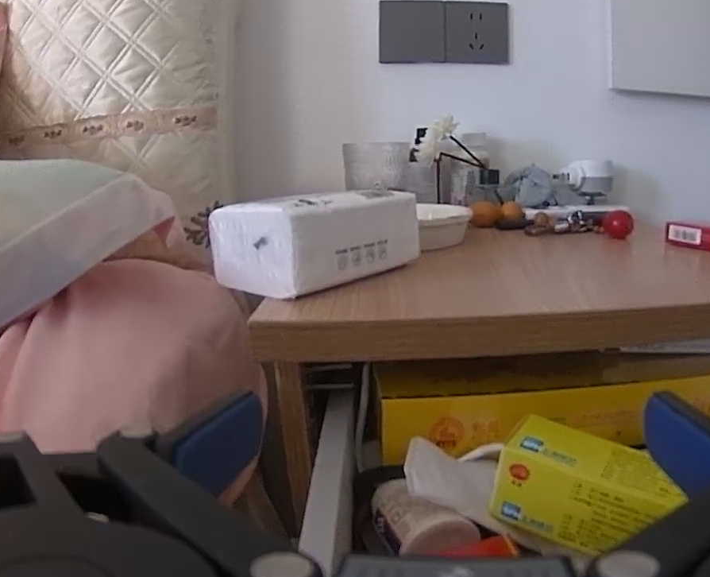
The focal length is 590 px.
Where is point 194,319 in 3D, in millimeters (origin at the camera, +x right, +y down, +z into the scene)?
(-142, 28, 505)

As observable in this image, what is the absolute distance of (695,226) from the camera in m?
0.48

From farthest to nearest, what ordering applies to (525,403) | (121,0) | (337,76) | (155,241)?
(337,76) → (121,0) → (155,241) → (525,403)

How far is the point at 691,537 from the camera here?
0.195 feet

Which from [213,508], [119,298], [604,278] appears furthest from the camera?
[119,298]

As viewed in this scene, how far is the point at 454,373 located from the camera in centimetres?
39.0

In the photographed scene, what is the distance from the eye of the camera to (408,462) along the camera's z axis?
312 millimetres

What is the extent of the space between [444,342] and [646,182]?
581mm

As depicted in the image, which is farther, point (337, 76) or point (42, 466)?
point (337, 76)

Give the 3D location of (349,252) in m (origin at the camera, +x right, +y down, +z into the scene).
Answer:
(-0.004, -0.025, 0.401)

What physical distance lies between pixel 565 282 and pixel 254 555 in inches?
14.28

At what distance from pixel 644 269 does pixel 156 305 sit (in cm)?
39.7

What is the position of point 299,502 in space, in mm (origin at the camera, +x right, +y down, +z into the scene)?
(-40, 139, 368)

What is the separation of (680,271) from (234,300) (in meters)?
0.43

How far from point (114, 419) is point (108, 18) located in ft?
1.58

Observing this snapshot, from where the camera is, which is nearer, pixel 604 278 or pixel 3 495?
pixel 3 495

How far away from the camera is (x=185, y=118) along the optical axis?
24.37 inches

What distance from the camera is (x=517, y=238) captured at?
564mm

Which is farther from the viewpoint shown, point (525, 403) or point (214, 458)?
point (525, 403)

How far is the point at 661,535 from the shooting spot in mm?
61

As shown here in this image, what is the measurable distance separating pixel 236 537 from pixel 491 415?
1.011 feet

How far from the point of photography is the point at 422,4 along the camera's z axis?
27.65 inches

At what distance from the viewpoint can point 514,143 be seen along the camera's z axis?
0.74 m
